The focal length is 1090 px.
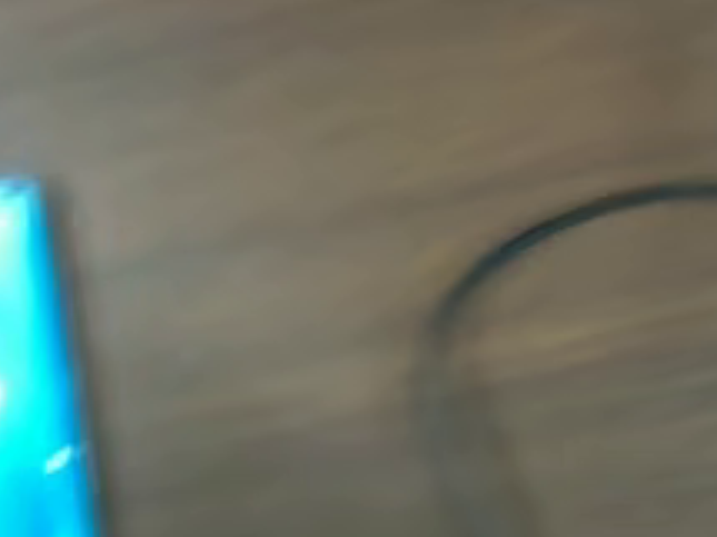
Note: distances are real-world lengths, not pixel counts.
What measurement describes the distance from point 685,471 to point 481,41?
135 millimetres

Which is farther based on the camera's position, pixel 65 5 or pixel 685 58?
pixel 65 5

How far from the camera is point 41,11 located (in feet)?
1.10

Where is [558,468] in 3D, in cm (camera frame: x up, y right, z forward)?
(-5.7, 5.7, 30.3)

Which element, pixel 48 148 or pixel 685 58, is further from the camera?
pixel 48 148

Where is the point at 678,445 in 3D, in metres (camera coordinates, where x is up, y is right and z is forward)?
(-0.050, 0.090, 0.299)

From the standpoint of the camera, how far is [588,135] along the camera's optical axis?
0.31 meters

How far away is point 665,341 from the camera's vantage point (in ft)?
0.99

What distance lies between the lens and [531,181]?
311mm

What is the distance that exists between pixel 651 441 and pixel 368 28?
0.14 metres

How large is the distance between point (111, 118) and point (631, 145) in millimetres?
152

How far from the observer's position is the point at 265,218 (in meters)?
0.32

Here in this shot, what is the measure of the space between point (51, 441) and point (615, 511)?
0.541 feet

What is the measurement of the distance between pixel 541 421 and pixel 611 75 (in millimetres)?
99

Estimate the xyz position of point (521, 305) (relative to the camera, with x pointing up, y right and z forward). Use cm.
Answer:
(-1.1, 4.7, 30.9)

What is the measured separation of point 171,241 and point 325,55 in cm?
7.0

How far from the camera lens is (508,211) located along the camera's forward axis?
31.1 centimetres

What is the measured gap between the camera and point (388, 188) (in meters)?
0.32

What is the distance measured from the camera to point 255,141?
12.75 inches

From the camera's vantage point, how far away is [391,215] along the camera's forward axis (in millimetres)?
316
